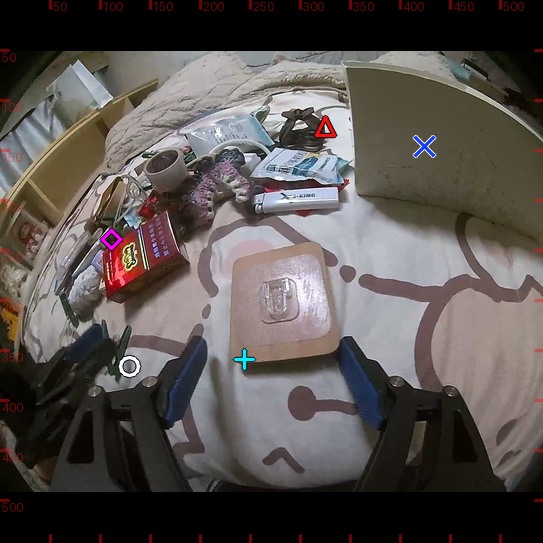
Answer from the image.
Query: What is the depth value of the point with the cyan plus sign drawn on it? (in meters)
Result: 0.113
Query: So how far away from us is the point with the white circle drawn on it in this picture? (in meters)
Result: 0.143
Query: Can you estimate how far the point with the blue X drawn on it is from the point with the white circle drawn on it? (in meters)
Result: 0.298
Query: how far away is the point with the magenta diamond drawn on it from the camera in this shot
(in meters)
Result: 0.214
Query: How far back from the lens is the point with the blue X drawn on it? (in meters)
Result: 0.098
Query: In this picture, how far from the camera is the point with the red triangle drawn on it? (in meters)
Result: 0.254
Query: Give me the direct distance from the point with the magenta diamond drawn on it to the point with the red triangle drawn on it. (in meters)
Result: 0.356
